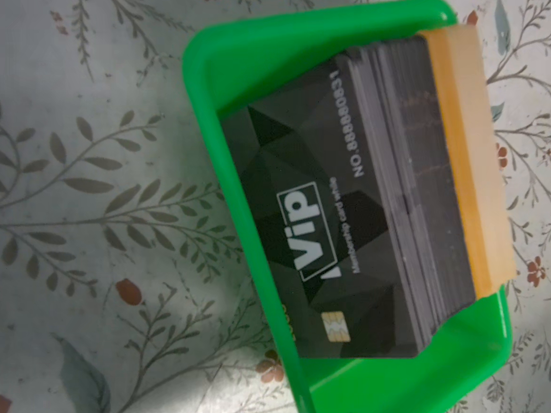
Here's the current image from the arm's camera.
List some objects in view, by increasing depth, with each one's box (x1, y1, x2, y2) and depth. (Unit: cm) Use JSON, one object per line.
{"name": "black VIP card", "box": [223, 60, 420, 358], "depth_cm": 9.8}
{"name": "beige plastic object", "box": [420, 25, 516, 298], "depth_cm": 10.1}

